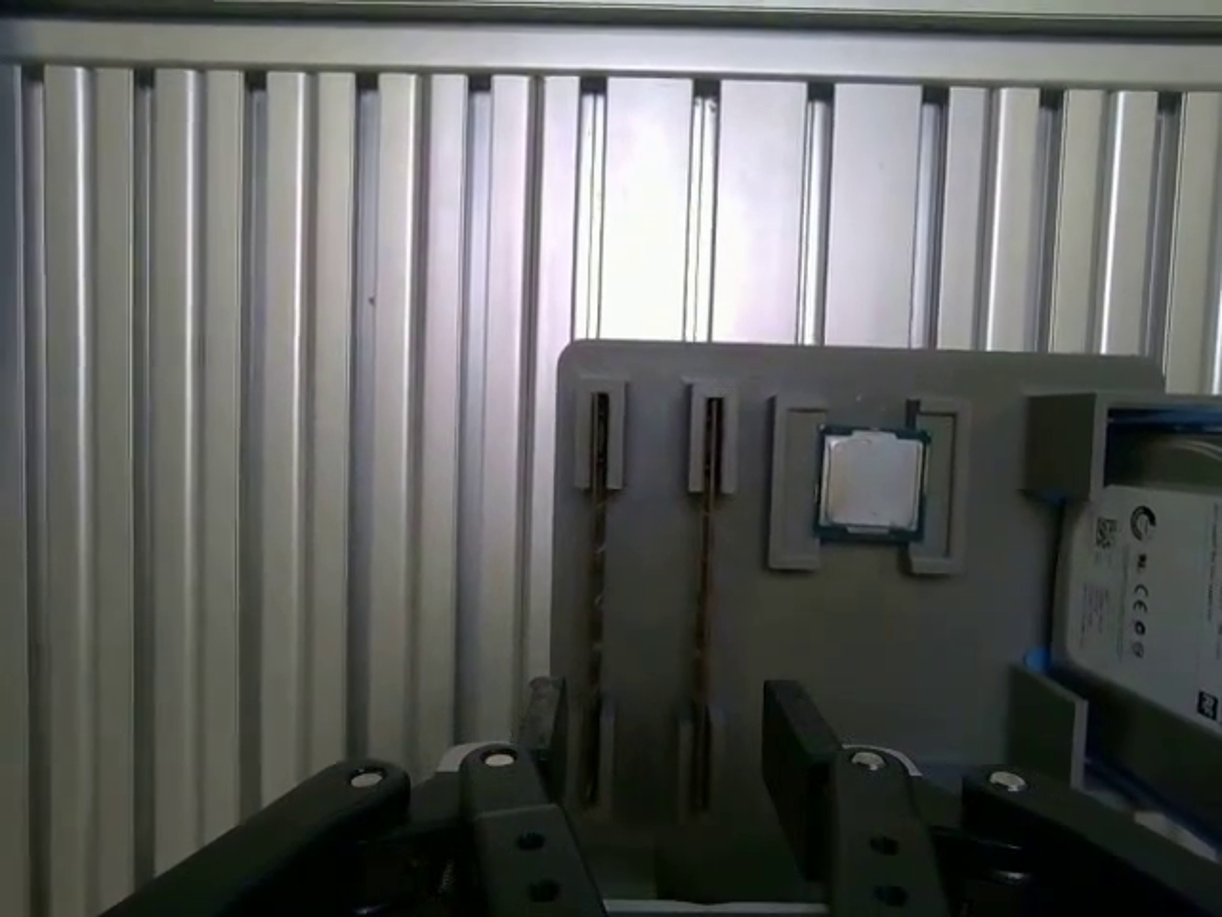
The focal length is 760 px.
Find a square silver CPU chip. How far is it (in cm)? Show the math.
Position in the image: (871, 469)
Endpoints: (869, 539), (874, 428)
Size in pixels = sqrt((874 - 869)^2 + (539 - 428)^2) = 111 px
Actual size: about 3.6 cm
Depth = focal length * actual size / size in pixels = 760 * 3.6 / 111 = 24.6 cm
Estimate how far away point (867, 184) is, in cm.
25.8
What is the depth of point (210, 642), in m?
0.28
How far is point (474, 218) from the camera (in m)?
0.26
